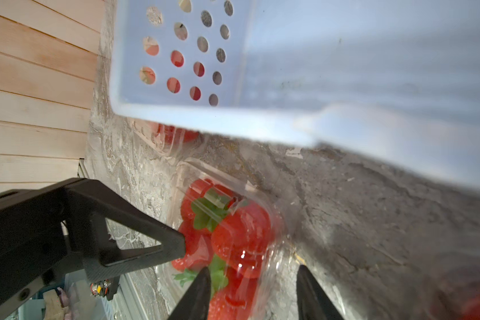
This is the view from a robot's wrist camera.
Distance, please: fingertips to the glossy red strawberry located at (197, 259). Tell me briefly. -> That's about 4.7 cm.
